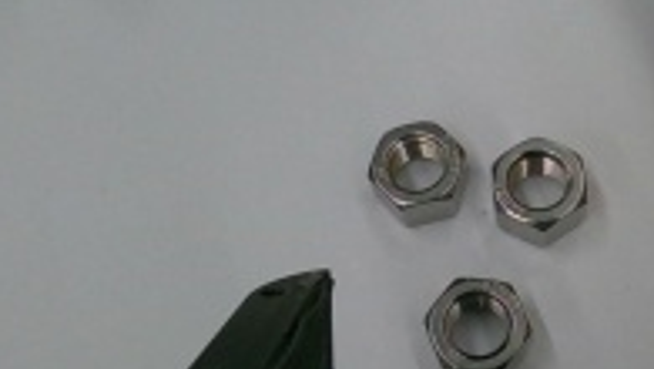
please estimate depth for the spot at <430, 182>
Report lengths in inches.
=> 7.0 in or so.
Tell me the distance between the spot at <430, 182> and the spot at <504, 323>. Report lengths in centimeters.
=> About 4.0 cm, straight-line.
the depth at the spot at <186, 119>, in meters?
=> Roughly 0.205 m from the viewpoint.
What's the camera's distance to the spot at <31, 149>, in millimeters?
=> Roughly 211 mm from the viewpoint.
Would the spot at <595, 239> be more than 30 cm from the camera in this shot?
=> No
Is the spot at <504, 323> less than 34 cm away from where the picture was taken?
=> Yes
